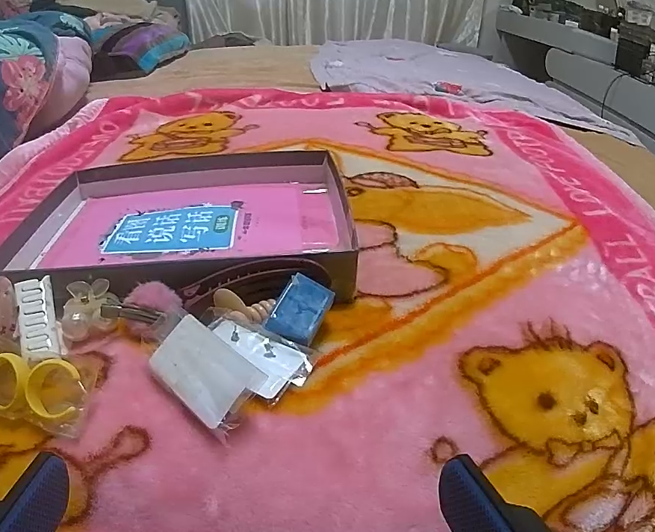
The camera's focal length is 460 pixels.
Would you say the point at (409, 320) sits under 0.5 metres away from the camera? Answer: yes
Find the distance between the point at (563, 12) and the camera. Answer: 2.34 metres
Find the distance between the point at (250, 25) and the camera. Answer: 2.58 metres
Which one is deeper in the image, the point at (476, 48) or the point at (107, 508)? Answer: the point at (476, 48)
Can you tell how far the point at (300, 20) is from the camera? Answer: 2.56 metres
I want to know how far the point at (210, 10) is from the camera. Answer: 2.50 metres
